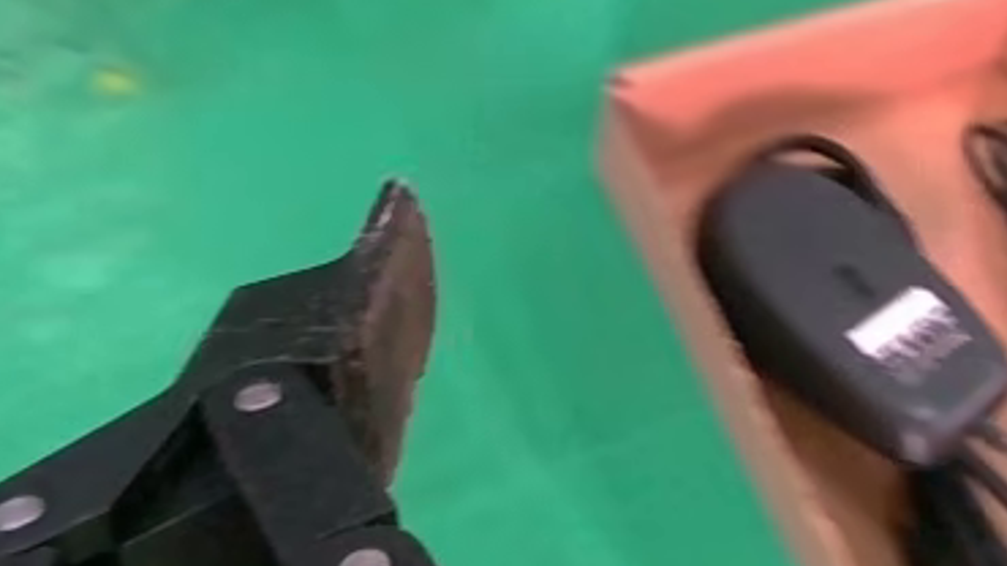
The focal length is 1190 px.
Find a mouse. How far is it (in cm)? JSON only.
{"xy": [853, 306], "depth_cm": 33.6}
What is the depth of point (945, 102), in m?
0.46
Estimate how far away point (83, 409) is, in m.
0.34
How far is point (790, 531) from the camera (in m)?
0.34
